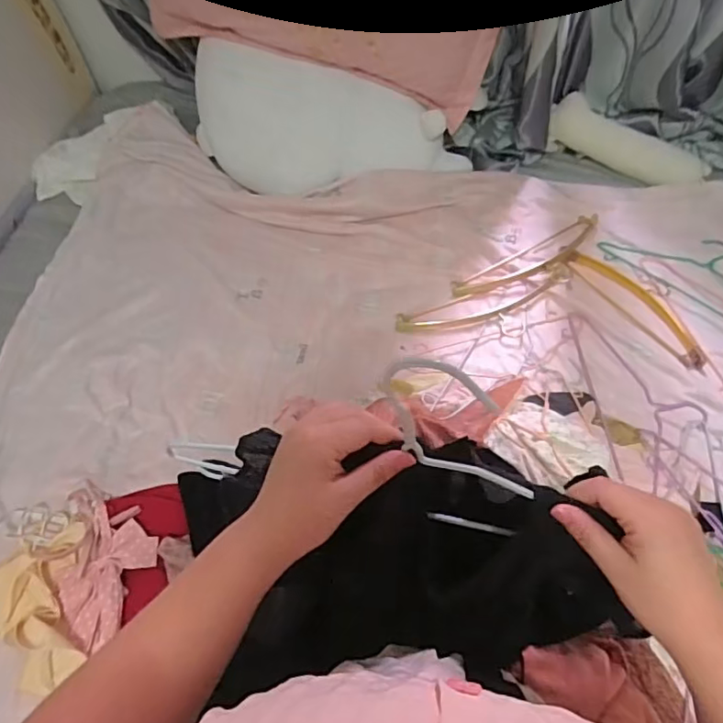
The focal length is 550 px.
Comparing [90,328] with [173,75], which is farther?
[173,75]

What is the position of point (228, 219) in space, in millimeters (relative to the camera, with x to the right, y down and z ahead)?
(-305, -326, 1270)

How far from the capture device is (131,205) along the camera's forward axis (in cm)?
124.8

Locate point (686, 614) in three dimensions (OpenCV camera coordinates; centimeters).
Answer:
(19.1, 14.9, 32.5)

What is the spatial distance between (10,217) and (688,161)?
59.84 inches

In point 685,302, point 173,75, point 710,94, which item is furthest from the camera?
point 173,75

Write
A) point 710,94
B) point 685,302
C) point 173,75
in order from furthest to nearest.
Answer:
point 173,75 > point 710,94 > point 685,302

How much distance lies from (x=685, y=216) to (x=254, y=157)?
95.9 centimetres

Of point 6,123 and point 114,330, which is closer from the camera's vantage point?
point 114,330

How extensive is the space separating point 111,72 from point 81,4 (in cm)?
16.3

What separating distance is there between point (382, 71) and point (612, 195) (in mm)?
581

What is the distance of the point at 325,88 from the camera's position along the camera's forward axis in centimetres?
116.8

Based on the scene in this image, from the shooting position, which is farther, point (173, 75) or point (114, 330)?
point (173, 75)

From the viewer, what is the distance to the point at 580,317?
42.73 inches

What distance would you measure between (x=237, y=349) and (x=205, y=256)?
0.263 metres

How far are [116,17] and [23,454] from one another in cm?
99.2

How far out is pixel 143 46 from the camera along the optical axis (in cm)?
133.4

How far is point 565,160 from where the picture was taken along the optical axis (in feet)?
4.281

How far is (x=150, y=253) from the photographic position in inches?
47.67

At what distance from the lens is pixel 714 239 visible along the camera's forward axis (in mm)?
1157

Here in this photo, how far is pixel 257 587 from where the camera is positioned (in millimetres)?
338

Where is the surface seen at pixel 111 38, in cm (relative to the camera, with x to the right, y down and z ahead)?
(-64.7, -83.7, 143.1)

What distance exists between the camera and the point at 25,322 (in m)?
1.090
